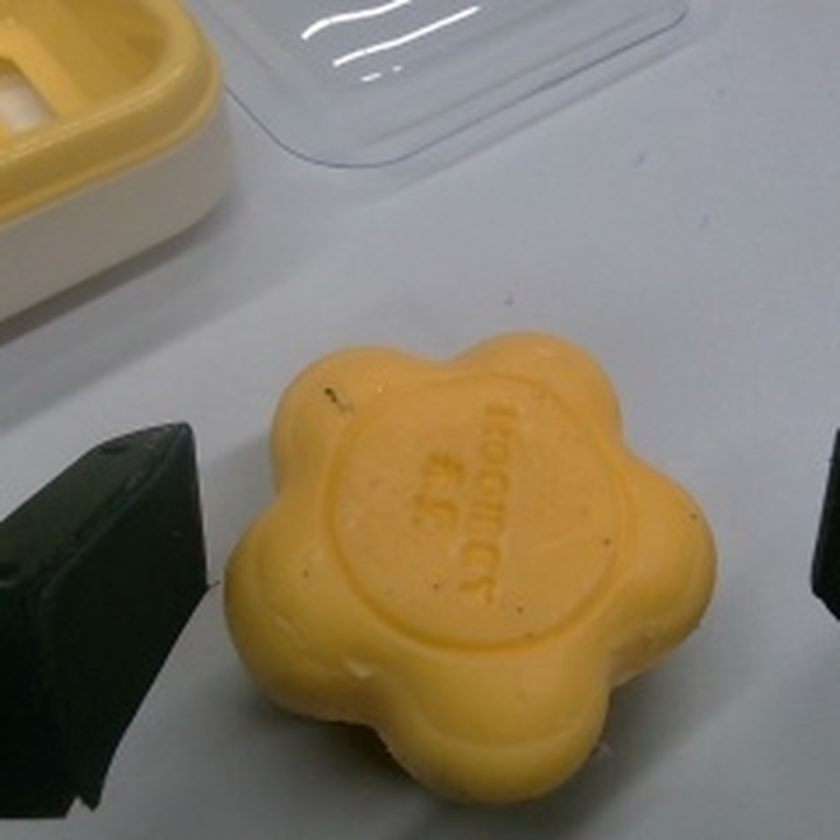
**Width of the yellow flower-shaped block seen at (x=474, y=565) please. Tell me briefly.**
Width-wise, the yellow flower-shaped block seen at (x=474, y=565) comes in at 5.7 cm.

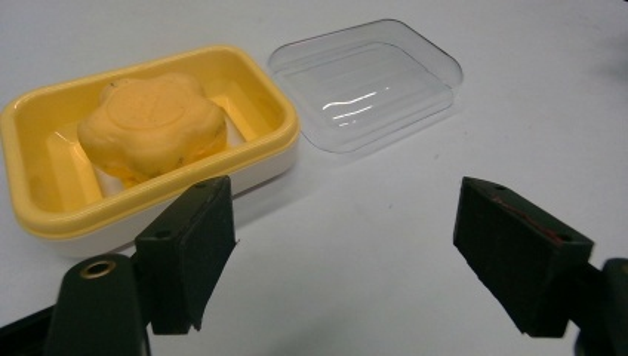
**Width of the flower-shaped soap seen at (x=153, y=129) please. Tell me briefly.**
Width-wise, the flower-shaped soap seen at (x=153, y=129) comes in at 5.9 cm.

